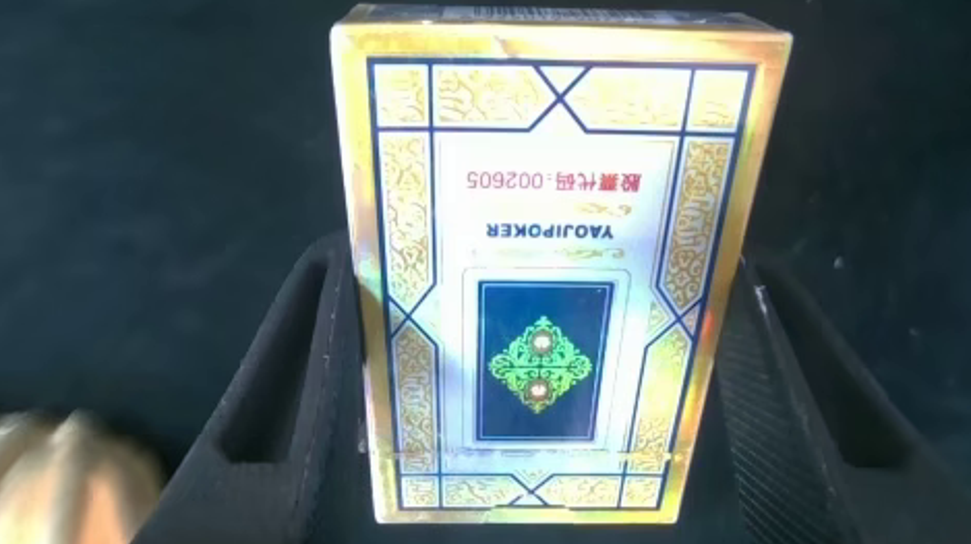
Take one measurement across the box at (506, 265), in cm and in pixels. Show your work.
Actual size ≈ 6.6 cm
Edge pixels: (354, 263), (733, 270)
Size in pixels = √((733 − 354)² + (270 − 263)²) = 379 px
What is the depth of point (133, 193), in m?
0.14
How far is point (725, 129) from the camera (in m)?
0.10
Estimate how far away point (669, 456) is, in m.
0.14
